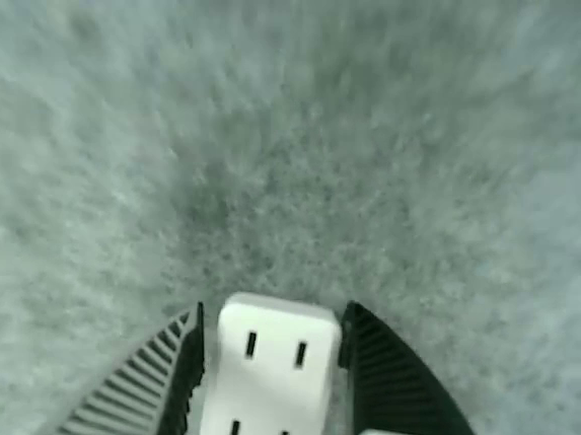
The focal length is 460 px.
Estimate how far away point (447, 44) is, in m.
0.11
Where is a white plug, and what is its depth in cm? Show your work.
Position in the image: (274, 364)
Edges: (207, 386), (327, 408)
Size in pixels = sqrt((327 - 207)^2 + (408 - 386)^2) = 122 px
Physical size: about 3.0 cm
Distance from the camera = focal length * physical size / size in pixels = 460 * 3.0 / 122 = 11.3 cm
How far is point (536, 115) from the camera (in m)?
0.12
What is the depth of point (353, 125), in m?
0.12
